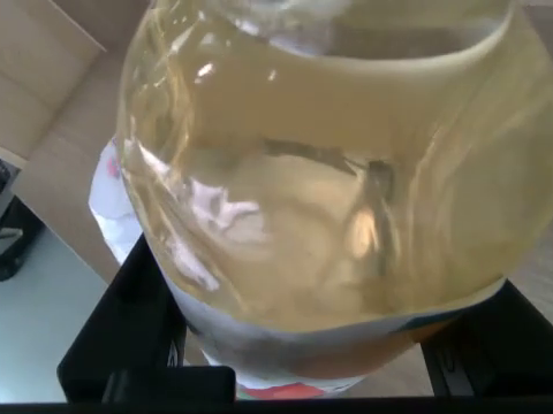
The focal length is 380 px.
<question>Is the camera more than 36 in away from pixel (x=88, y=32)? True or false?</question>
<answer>False</answer>
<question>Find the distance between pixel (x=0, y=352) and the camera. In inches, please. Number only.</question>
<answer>61.8</answer>
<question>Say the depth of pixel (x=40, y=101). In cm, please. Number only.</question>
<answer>69.2</answer>
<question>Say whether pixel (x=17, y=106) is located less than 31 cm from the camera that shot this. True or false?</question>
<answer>False</answer>
